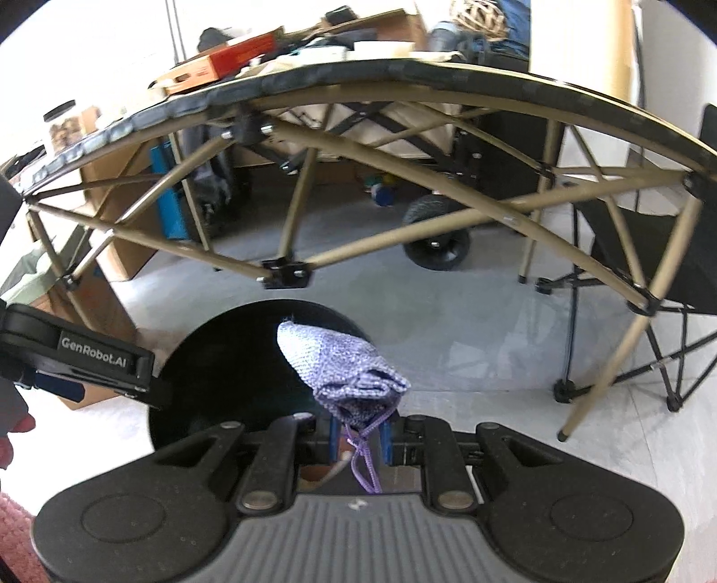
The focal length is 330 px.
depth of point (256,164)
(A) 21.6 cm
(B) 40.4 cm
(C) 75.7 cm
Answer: (C) 75.7 cm
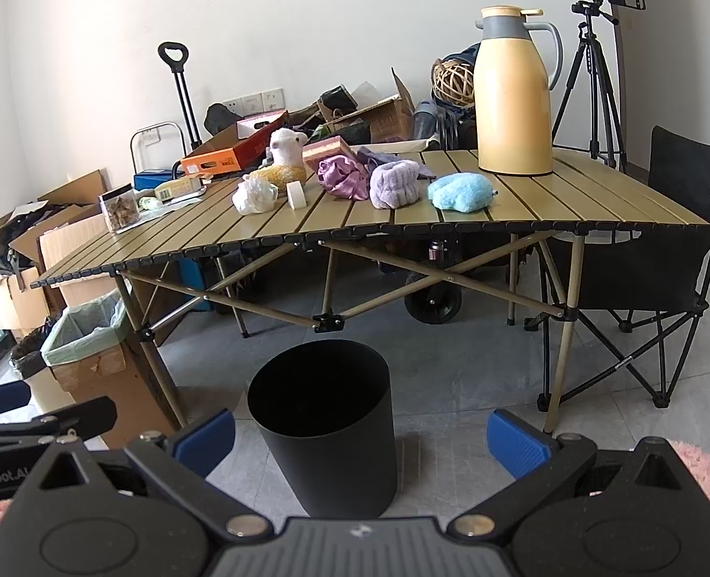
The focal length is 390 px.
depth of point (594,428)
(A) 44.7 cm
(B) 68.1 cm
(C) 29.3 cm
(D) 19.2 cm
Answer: (B) 68.1 cm
